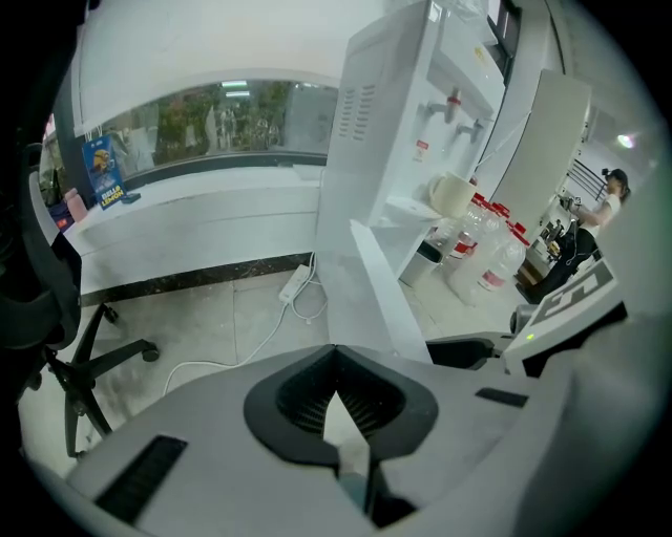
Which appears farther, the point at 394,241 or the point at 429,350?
the point at 394,241

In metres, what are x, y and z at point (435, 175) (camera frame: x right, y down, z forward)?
(0.232, -0.214, 0.299)

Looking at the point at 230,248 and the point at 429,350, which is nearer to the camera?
the point at 429,350

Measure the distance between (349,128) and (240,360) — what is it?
28.33 inches

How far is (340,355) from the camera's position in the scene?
0.094m

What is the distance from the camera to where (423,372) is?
0.066 meters

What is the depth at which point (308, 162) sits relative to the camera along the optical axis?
2.205 ft

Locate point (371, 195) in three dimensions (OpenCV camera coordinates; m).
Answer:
(0.070, -0.138, 0.280)

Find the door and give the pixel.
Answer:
(369, 282)

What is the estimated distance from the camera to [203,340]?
0.435 m

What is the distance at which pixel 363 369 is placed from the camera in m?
0.075

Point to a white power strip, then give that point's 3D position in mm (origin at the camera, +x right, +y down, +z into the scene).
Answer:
(296, 282), at (-153, 59, 632)

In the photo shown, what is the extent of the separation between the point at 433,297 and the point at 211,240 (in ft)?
3.357

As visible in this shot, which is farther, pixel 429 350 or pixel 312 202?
pixel 312 202

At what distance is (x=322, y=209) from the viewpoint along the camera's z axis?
51.6cm

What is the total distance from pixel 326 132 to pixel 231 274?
826 mm

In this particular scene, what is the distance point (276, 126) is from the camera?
0.570 m

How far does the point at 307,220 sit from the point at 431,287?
738 mm

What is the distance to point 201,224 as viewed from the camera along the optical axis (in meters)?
0.414
